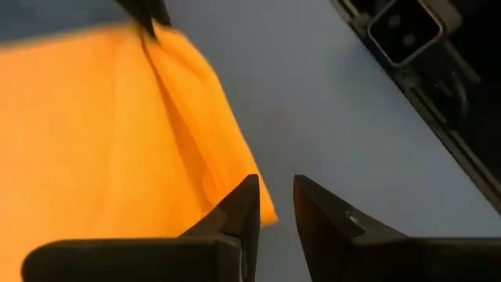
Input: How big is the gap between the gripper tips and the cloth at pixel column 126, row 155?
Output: Roughly 91 millimetres.
